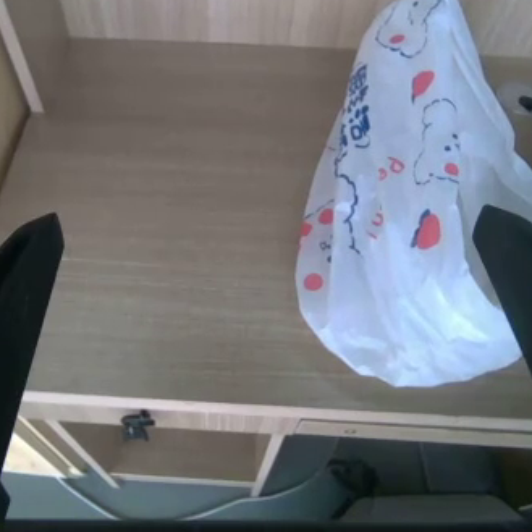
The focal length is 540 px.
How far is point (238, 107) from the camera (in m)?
0.633
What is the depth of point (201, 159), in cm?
58.5
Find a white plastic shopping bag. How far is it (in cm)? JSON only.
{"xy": [419, 162], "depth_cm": 40.4}
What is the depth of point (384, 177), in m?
0.426
